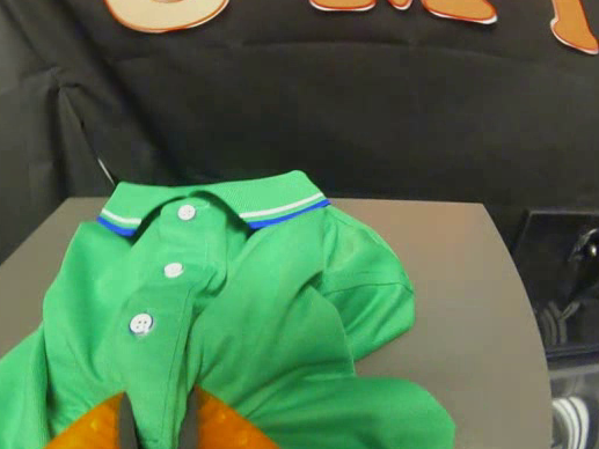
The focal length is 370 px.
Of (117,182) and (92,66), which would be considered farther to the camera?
(117,182)

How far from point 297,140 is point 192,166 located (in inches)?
10.95

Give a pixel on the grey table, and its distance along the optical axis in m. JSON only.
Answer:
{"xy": [473, 303], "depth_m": 0.243}

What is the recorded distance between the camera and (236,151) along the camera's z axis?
2.809 feet

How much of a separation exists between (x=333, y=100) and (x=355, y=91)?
0.053 meters

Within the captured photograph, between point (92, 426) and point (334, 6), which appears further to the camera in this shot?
point (334, 6)

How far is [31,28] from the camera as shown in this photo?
0.551 meters

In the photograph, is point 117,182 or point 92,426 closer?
point 92,426

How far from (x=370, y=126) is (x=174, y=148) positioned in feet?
1.558

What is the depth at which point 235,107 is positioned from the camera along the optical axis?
78.0 centimetres

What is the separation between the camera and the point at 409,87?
0.709 m

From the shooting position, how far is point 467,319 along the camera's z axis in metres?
0.231

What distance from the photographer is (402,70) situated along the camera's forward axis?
686 mm

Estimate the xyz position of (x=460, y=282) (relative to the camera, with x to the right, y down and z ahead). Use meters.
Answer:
(0.127, 0.046, 0.260)

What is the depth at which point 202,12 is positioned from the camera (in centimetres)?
62.0

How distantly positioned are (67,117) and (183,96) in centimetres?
28.3

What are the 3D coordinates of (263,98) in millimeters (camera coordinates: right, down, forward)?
(-60, -307, 762)

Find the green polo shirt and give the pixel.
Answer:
(219, 326)

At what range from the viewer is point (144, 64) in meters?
0.709
